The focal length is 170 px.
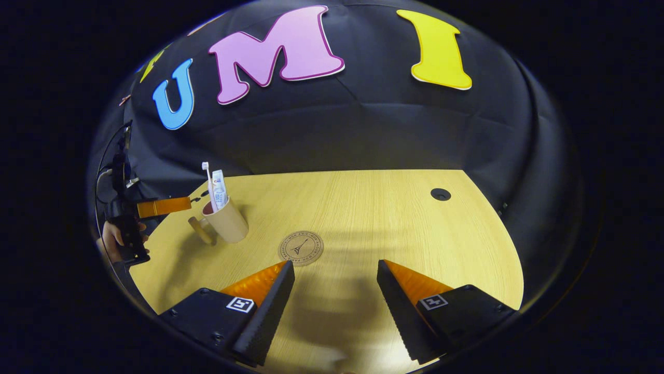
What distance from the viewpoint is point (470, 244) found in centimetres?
22.0

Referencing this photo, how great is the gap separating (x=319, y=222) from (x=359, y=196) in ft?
0.444

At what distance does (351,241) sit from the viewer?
11.97 inches

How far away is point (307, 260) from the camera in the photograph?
27.4 cm

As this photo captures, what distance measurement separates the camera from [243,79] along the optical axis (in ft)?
0.981

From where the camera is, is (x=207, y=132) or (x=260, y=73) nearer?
(x=260, y=73)

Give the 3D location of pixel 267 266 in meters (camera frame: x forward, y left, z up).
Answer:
(0.271, 0.122, -0.160)

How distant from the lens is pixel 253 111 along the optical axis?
0.388 metres

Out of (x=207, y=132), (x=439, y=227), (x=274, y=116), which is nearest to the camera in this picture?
(x=439, y=227)

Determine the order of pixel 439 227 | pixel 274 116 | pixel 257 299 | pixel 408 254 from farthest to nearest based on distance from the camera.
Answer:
pixel 274 116, pixel 439 227, pixel 408 254, pixel 257 299

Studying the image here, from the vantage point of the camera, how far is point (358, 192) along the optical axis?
1.465ft

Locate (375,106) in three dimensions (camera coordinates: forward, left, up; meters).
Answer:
(0.357, -0.107, 0.242)

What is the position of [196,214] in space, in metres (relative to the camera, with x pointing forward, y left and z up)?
(0.463, 0.502, -0.095)

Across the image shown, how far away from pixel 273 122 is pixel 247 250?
38.5 centimetres

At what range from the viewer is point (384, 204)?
38.1 cm

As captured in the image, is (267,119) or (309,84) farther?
(267,119)

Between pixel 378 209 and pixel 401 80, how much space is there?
1.179 feet

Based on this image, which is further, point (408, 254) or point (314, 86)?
point (314, 86)

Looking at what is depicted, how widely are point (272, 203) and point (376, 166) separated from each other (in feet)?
1.141

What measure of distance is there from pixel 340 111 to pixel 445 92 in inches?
11.49

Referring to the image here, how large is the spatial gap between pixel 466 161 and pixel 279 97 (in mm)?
609

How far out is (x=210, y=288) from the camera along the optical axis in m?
0.215

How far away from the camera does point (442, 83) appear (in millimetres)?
257
